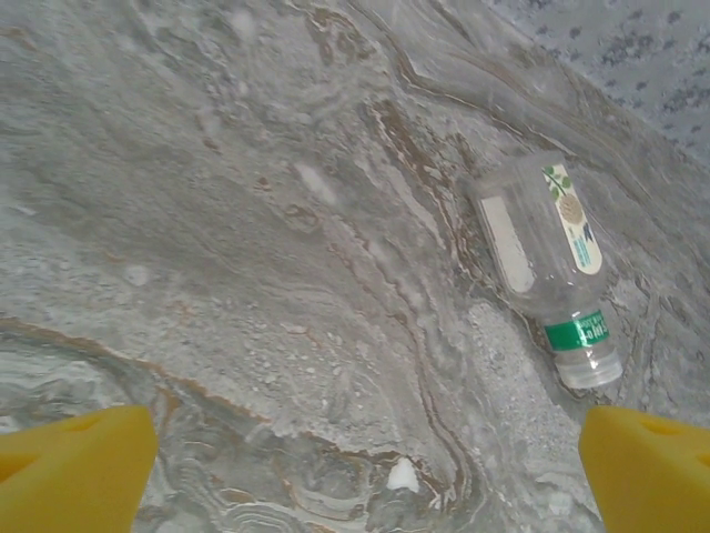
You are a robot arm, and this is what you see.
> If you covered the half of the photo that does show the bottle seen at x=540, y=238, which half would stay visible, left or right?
Left.
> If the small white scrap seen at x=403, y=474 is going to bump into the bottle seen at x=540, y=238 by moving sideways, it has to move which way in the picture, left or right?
Right.
